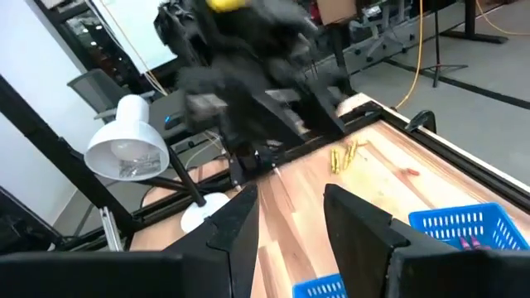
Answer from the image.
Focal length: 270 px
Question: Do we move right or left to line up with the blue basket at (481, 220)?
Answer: Right.

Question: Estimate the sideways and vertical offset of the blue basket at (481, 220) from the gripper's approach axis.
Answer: Right: 11.1 inches, down: 6.6 inches.

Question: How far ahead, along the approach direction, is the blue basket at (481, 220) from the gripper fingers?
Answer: ~8.5 inches.

